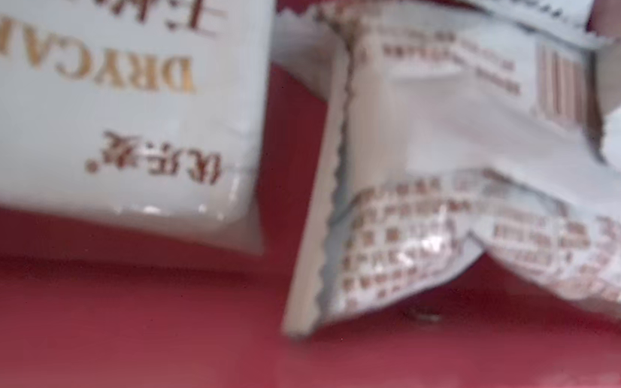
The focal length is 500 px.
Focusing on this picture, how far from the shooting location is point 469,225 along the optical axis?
6.1 cm

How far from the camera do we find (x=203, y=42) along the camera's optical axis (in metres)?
0.07

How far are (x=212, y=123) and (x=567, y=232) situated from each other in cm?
5.3

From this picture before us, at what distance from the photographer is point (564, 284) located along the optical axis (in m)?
0.07

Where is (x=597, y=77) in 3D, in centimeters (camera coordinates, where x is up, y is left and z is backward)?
(1.8, -4.9, -8.4)

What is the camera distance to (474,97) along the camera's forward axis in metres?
0.07

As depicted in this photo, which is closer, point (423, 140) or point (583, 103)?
point (423, 140)

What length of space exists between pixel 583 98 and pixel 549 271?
0.098 feet

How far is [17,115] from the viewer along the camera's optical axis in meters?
0.06

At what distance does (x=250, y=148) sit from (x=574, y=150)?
4.9cm

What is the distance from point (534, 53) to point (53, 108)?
6.7 centimetres

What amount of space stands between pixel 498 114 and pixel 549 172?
1.1 centimetres

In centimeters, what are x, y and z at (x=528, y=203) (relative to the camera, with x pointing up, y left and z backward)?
(-0.1, -3.0, -6.6)

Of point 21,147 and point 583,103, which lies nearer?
point 21,147

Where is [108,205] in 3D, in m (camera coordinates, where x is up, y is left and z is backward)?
(-0.002, 0.024, -0.064)

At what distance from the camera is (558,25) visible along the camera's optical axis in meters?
0.08

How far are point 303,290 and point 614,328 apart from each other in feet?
0.23

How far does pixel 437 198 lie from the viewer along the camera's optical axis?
2.36 inches

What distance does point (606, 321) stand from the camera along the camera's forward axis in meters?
0.09

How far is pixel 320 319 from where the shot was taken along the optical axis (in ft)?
0.20
